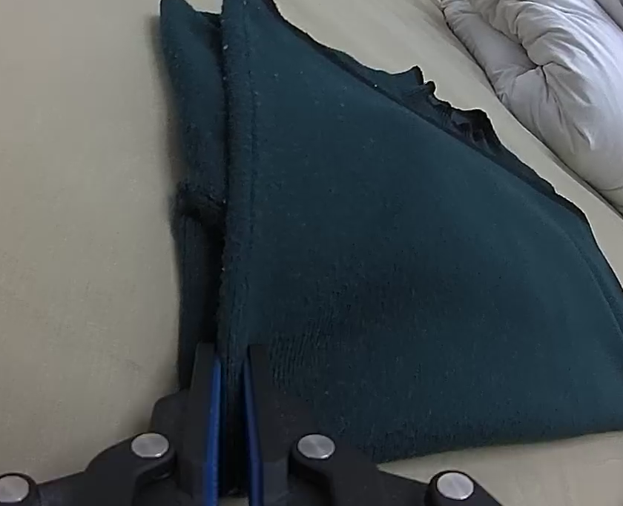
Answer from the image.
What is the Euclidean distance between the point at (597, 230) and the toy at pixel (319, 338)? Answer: Can't see any toy.
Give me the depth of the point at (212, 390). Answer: Around 3.9in.
